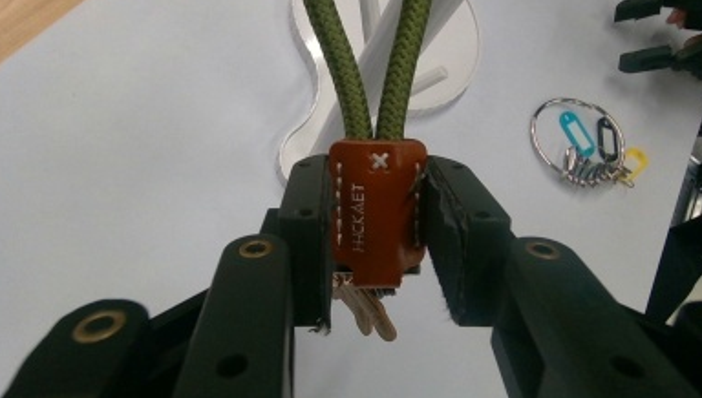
**Find a brown leather key fob. Give the pixel, then the depth in meters.**
377,210, 0.09 metres

**For this image, determine the depth of point 670,117. [meters] Round it. Tell me briefly.**
About 0.42 metres.

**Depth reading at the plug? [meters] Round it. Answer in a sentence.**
I don't see a plug.

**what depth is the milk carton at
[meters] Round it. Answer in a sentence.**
I don't see a milk carton.

**What distance is point 222,20 from the camera at? [meters] Round it. Tell me briefly.**
0.29 metres from the camera.

